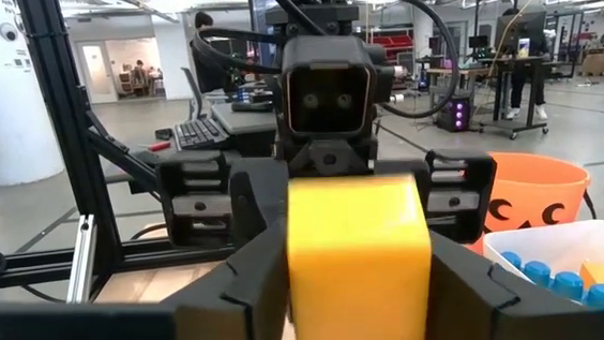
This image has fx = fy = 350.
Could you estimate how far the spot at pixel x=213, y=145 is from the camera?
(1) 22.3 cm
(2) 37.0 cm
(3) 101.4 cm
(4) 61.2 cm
(3) 101.4 cm

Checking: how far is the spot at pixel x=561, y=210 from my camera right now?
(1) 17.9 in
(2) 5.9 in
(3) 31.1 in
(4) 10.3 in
(1) 17.9 in

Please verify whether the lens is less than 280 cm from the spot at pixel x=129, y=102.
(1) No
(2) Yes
(1) No

